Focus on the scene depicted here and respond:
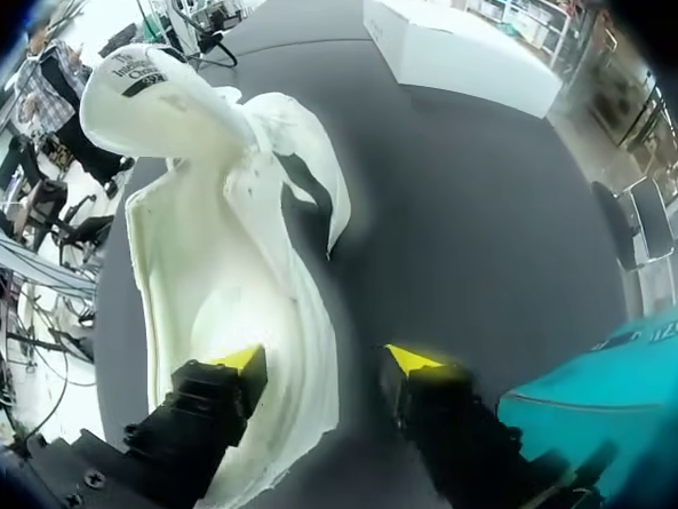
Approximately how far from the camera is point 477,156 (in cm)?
21.8

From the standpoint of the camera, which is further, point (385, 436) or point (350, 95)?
point (350, 95)

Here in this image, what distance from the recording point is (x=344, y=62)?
297mm

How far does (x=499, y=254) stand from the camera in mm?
177

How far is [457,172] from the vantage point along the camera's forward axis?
20.9 cm

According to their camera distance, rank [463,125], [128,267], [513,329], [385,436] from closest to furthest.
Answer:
[385,436], [513,329], [128,267], [463,125]

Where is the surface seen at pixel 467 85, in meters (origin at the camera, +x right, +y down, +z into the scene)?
(0.190, -0.247, 0.251)

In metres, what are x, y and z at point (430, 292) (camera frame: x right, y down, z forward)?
(0.068, 0.027, 0.168)

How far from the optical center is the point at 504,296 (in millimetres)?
164

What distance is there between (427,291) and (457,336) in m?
0.04

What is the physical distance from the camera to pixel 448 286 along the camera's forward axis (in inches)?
6.66

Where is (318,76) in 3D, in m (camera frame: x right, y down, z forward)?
(-0.026, -0.259, 0.279)

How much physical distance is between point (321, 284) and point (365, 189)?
0.09m

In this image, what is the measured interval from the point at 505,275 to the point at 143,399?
0.34 m

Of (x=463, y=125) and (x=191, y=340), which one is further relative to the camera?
(x=463, y=125)

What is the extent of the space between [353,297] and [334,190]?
0.267ft

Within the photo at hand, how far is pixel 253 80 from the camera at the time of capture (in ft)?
0.94

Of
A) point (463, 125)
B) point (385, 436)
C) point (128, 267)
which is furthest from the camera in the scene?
point (463, 125)

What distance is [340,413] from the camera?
0.456 feet

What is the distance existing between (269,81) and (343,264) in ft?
1.00

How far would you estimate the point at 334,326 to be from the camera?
161mm

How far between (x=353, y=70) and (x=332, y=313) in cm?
34.0

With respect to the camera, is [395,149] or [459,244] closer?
[459,244]
